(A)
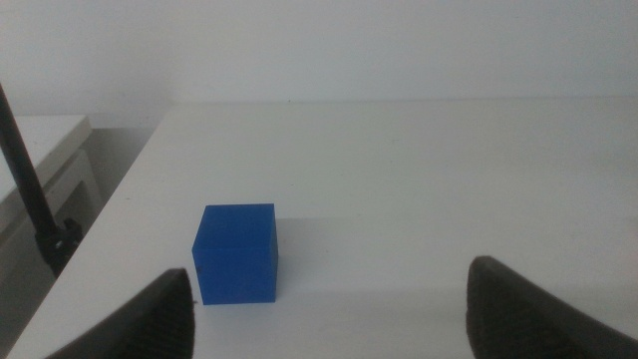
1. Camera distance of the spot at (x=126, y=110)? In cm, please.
64.6
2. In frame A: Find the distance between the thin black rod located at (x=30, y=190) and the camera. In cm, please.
44.8
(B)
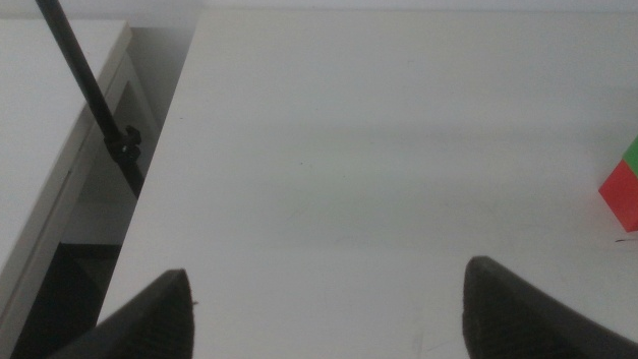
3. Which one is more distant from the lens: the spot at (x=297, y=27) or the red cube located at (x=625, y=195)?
spot at (x=297, y=27)
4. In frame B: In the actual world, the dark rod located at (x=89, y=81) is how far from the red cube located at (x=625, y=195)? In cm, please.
55.2
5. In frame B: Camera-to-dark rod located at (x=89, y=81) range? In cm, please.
51.6
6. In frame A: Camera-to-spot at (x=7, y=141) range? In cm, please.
41.8
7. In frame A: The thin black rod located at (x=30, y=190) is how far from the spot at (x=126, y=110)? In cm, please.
22.6
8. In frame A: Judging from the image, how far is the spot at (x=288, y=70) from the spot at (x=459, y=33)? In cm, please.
22.7
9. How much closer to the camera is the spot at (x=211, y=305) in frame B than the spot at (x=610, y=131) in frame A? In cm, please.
14.7
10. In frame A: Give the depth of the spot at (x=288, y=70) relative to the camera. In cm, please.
61.1
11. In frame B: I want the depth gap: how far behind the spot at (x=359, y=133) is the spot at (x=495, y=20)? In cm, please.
12.3
